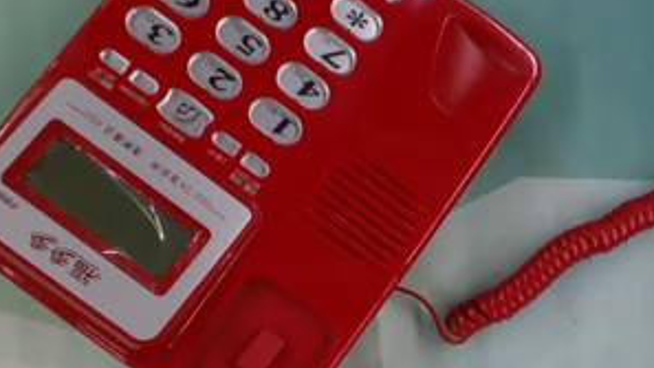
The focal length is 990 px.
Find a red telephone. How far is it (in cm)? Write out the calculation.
Location: (214, 181)
Edges: (88, 22), (411, 264)
Span in the image = sqrt((411 - 88)^2 + (264 - 22)^2) = 404 px
Physical span: about 16.1 cm
Depth = focal length * physical span / span in the image = 990 * 16.1 / 404 = 39.5 cm
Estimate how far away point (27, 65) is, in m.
0.440
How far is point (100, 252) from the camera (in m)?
0.382
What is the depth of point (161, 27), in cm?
39.8
